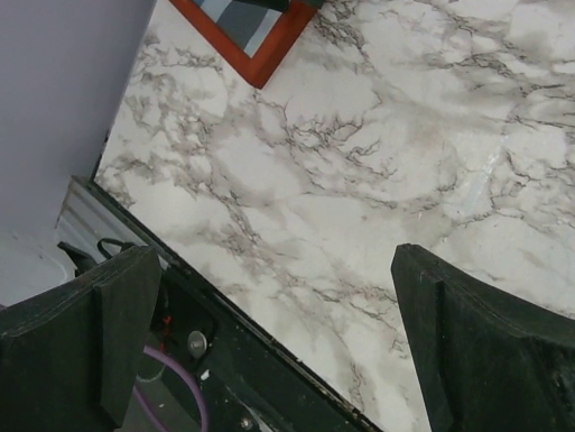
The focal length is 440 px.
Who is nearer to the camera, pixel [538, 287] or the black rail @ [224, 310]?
Pixel [538, 287].

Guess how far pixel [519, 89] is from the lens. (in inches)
12.8 inches.

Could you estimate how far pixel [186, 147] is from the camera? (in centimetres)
54.7 centimetres.

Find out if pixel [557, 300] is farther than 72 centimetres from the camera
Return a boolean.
False

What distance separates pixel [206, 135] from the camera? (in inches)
20.8 inches.

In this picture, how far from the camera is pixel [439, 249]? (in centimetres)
35.2 centimetres.

